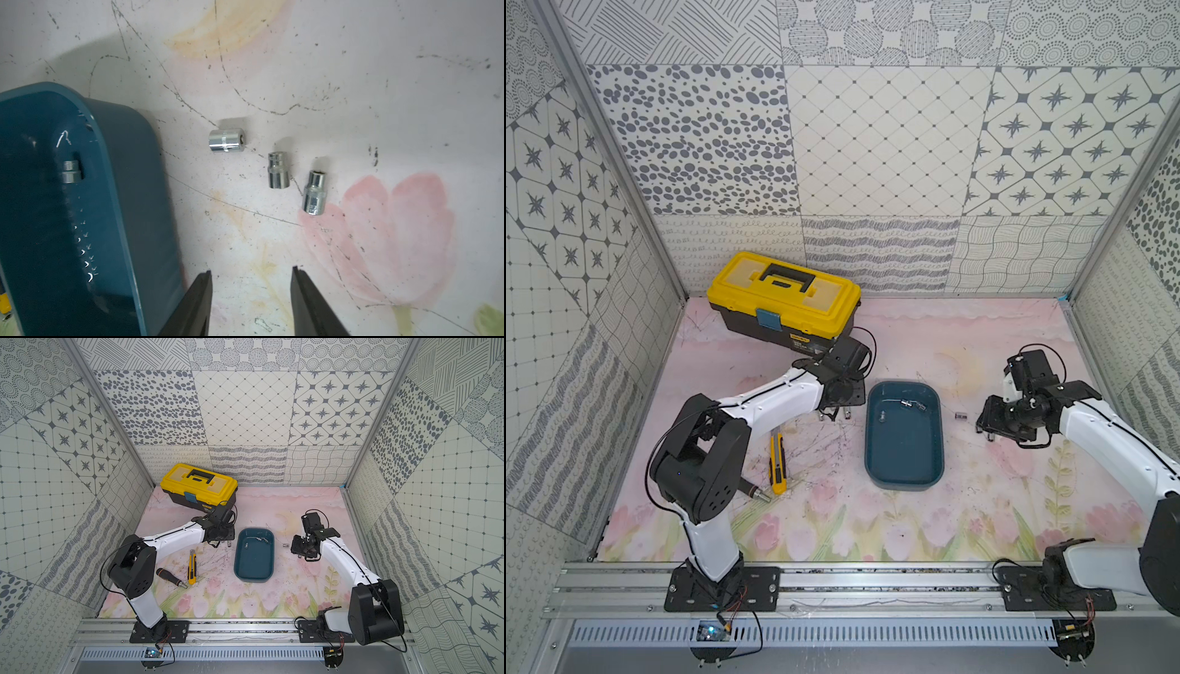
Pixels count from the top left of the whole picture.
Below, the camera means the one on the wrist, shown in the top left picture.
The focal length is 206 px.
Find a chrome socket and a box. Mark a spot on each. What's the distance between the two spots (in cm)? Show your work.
Chrome socket: pixel (70, 172), depth ≈ 23.0 cm
Box: pixel (136, 177), depth ≈ 15.6 cm
Difference in the image plane ≈ 11.5 cm
Depth difference = 23.0 - 15.6 = 7.4 cm
Total distance = √(difference in the image plane² + depth difference²) = √(11.5² + 7.4²) = 13.7 cm
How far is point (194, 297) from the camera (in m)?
0.075
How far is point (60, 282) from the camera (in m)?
0.233
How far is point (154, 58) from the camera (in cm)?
18.5
